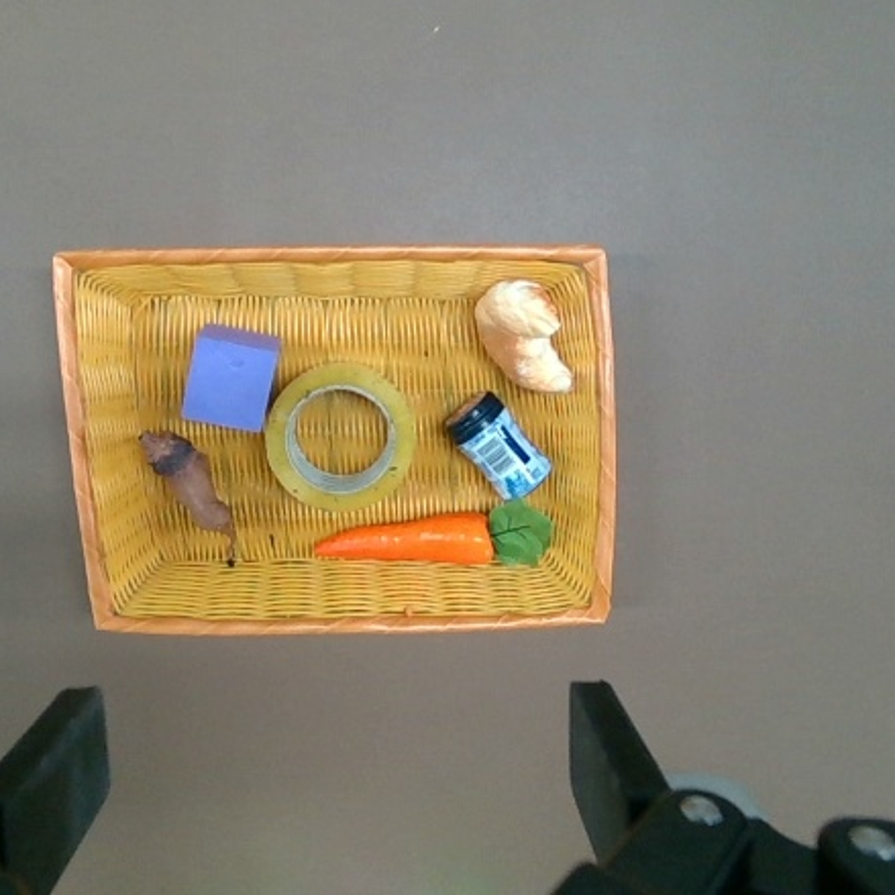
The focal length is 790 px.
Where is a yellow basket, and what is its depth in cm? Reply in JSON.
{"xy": [380, 308], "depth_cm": 62.2}
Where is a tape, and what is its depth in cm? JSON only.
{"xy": [335, 492], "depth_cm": 61.9}
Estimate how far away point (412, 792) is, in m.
0.68
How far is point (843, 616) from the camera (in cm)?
66.8
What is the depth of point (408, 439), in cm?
61.4
